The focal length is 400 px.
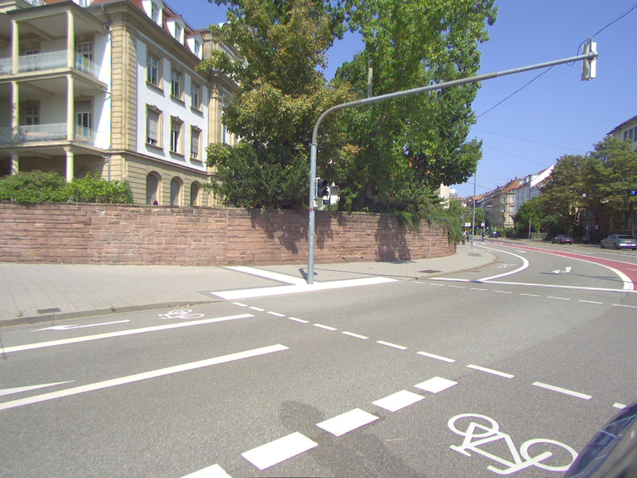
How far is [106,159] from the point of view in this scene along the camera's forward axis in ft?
85.1

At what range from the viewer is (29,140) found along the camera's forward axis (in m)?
24.0

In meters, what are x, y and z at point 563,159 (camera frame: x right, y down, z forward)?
(43.81, -13.65, 73.66)

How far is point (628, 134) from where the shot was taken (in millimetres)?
69293

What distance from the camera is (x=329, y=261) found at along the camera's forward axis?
59.5 ft

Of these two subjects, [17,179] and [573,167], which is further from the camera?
[573,167]

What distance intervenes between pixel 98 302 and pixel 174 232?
7.54 m

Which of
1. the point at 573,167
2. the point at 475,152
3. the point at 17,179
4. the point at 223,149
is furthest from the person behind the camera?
the point at 573,167

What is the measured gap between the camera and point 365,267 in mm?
16936

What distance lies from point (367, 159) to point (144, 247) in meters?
10.7

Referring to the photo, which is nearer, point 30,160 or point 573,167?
point 30,160

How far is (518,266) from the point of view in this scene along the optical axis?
20490mm

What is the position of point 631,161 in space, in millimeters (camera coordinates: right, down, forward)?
(42425, -10084, 56336)

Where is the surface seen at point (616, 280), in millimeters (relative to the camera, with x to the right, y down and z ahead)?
(10437, 1383, 14583)

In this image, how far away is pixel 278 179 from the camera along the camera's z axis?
50.4 ft

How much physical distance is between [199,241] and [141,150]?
15.7m

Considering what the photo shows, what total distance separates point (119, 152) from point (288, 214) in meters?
15.5

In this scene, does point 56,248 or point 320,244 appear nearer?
point 56,248

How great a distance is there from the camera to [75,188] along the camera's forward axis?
14.8m

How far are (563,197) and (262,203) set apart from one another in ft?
237

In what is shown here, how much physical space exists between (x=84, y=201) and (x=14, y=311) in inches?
365

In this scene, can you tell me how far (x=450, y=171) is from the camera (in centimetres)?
3449

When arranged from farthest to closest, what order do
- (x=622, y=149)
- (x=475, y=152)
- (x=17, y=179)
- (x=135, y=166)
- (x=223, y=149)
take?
(x=622, y=149) → (x=475, y=152) → (x=135, y=166) → (x=223, y=149) → (x=17, y=179)
